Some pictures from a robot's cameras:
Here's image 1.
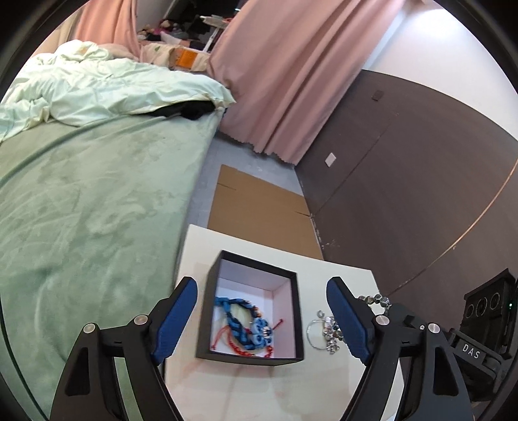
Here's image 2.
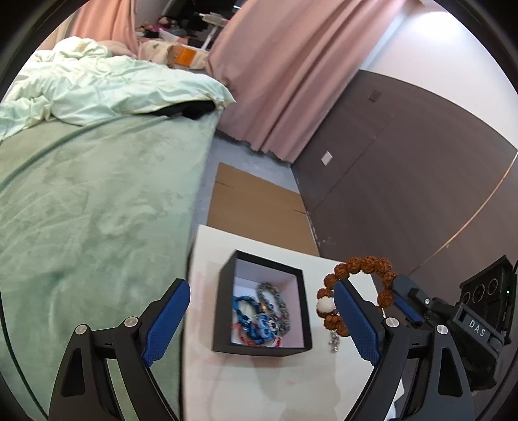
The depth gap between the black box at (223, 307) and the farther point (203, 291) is 3.4 cm.
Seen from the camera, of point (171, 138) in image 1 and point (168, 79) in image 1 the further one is point (168, 79) in image 1.
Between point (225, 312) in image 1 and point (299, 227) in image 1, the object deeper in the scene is point (299, 227) in image 1.
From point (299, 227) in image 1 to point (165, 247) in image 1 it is 101.9 cm.
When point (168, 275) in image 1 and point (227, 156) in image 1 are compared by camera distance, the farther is point (227, 156) in image 1.
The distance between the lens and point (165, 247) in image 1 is 25.0 cm.
